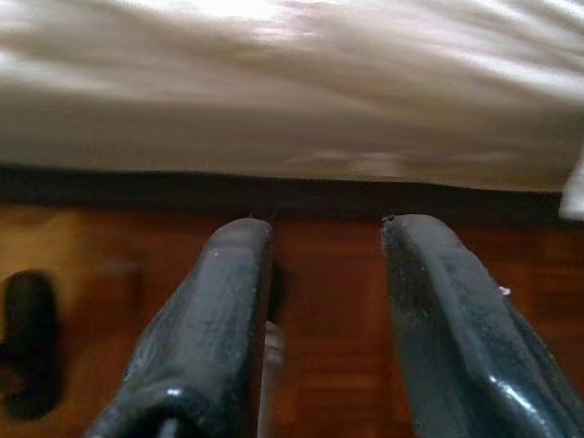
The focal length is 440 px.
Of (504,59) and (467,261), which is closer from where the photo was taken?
(467,261)

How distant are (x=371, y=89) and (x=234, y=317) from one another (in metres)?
0.244

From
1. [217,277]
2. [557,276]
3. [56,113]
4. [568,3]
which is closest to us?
[217,277]

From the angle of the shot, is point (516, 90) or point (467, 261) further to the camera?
point (516, 90)

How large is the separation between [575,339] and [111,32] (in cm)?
98.0

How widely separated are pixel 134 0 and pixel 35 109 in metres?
0.103

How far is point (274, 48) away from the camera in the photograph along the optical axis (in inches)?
10.16

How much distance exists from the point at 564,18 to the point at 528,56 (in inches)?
1.08

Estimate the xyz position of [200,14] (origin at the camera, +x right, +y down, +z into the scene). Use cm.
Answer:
(-5.3, -11.8, 24.8)

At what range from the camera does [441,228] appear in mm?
86

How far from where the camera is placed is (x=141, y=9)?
9.74 inches

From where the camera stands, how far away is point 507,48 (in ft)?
0.821

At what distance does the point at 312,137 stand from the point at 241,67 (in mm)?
77

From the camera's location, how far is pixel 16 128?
306mm

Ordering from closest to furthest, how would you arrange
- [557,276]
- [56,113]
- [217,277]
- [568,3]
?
[217,277] → [568,3] → [56,113] → [557,276]

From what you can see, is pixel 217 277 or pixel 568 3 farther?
pixel 568 3

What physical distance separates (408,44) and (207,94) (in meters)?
0.129

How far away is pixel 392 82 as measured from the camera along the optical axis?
10.70 inches

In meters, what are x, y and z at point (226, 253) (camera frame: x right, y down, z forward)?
(-0.011, 0.006, 0.073)

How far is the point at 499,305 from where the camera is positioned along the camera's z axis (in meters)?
0.062

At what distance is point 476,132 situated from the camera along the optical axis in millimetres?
297

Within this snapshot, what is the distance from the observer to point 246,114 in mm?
296

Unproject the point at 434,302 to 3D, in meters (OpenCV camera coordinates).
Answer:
(0.022, 0.013, 0.067)
